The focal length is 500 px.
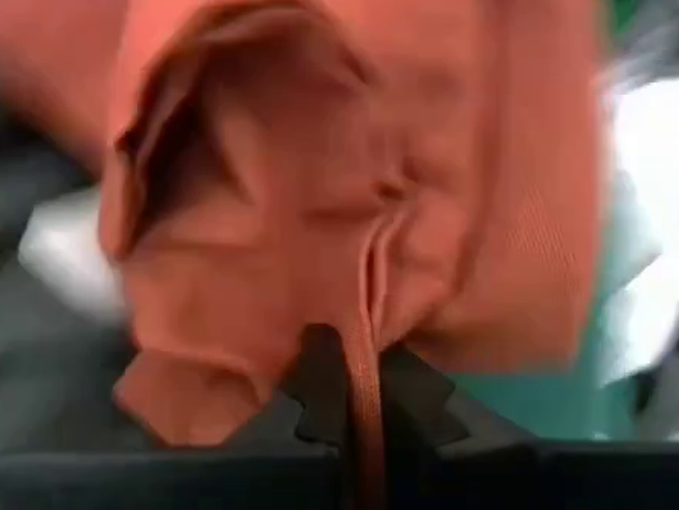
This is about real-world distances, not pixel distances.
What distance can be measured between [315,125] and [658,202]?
0.272 meters

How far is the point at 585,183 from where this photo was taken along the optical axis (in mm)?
106

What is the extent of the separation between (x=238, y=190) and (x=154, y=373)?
0.046 m

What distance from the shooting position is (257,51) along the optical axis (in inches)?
4.02

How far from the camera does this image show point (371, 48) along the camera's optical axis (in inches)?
3.89

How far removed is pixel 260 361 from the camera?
0.342 ft

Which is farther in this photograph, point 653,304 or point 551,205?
point 653,304

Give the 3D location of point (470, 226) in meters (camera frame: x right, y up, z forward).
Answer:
(0.027, 0.006, 0.103)

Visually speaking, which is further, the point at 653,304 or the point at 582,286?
the point at 653,304

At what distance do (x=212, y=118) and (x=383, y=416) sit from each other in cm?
7.2

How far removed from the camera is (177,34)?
0.096m

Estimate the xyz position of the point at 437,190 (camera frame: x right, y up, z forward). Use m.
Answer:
(0.020, 0.013, 0.103)

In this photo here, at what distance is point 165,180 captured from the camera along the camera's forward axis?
113 millimetres

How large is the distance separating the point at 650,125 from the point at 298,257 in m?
0.299

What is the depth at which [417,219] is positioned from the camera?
0.333 feet

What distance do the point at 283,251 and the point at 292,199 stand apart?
0.012 meters

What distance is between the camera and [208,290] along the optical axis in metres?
0.110

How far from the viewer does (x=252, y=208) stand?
0.110 metres

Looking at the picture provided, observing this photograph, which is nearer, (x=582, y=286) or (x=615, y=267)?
(x=582, y=286)

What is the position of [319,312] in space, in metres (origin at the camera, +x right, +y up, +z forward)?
(-0.004, -0.012, 0.101)

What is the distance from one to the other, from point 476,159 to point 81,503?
93 millimetres
